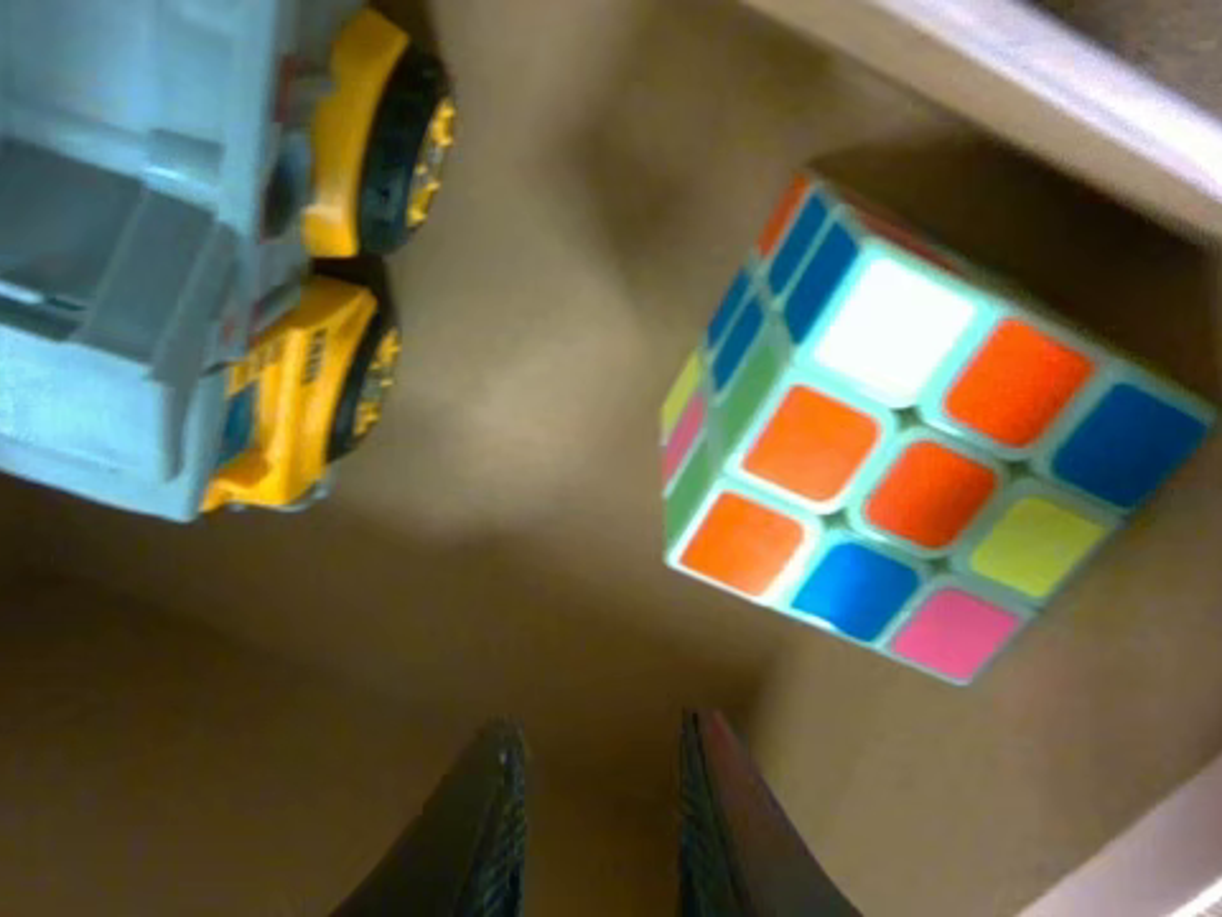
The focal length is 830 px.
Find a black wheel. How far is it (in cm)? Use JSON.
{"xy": [413, 128], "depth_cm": 12.7}
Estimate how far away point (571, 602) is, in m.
0.20
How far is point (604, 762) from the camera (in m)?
0.23
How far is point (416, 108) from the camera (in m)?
0.13
